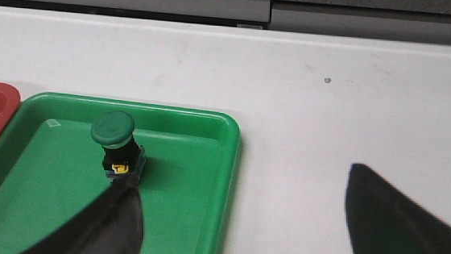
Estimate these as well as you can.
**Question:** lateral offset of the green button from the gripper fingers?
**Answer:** My estimate is 119 millimetres to the left.

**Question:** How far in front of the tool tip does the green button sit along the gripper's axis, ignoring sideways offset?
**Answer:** About 223 millimetres.

